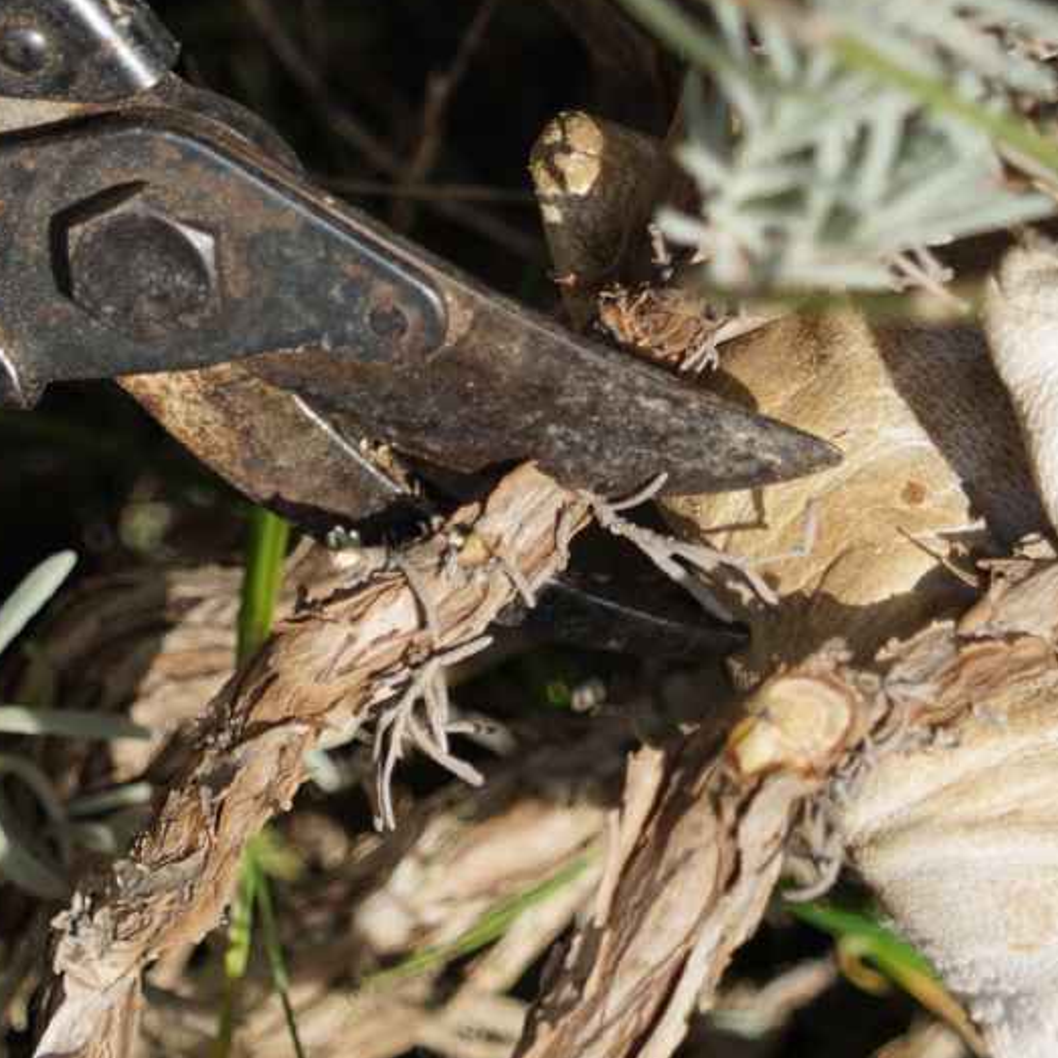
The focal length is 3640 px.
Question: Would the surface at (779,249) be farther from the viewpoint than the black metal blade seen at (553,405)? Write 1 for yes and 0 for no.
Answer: 0

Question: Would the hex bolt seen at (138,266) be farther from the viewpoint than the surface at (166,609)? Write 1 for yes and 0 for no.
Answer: 0

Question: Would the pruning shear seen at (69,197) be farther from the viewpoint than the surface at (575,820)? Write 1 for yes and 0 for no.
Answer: 0

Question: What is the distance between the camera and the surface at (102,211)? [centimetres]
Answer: About 34.4 centimetres

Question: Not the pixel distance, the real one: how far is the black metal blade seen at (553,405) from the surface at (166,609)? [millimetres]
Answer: About 115 millimetres

